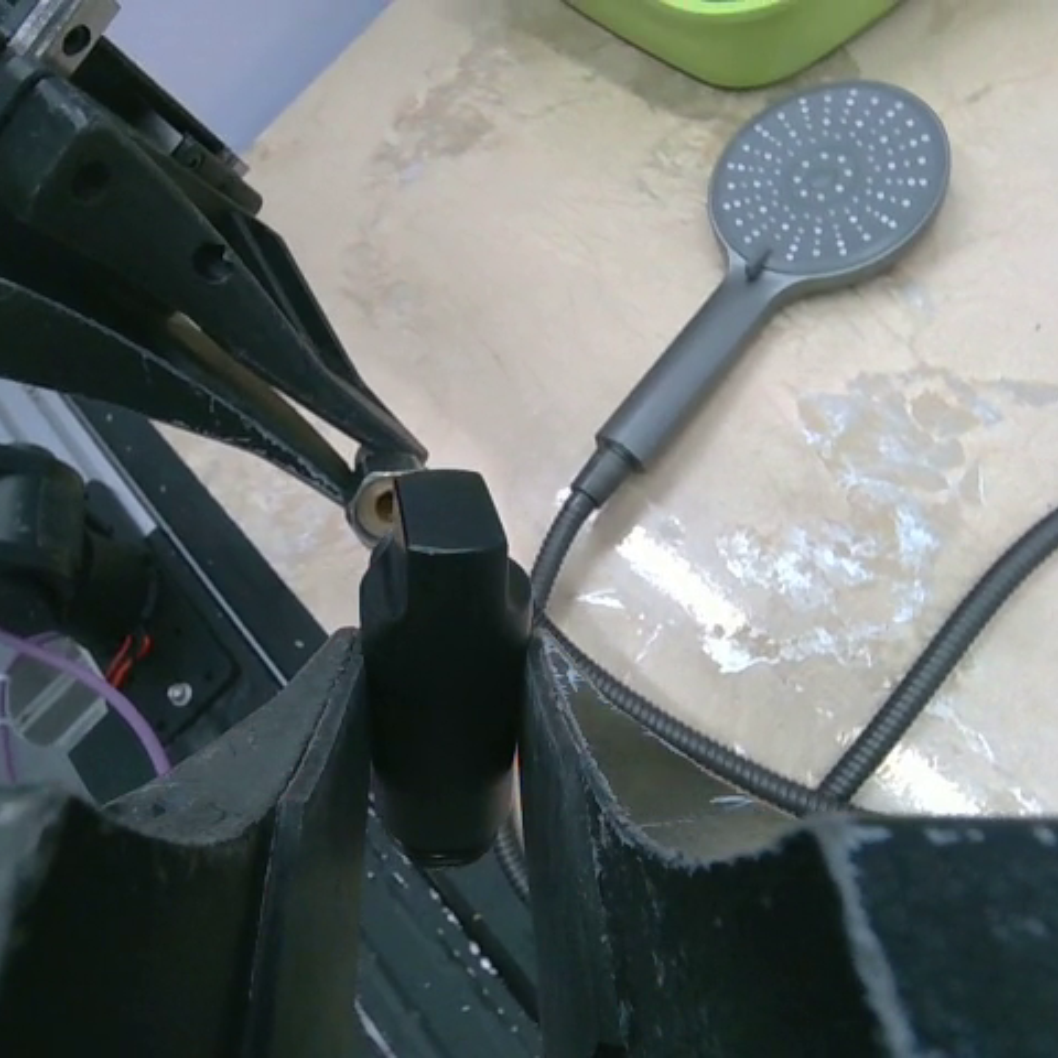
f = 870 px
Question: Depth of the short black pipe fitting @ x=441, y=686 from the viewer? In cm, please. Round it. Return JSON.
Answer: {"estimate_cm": 12}

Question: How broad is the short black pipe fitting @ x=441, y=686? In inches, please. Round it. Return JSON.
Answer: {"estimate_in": 1}

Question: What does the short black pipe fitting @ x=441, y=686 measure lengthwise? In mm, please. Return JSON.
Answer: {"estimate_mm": 63}

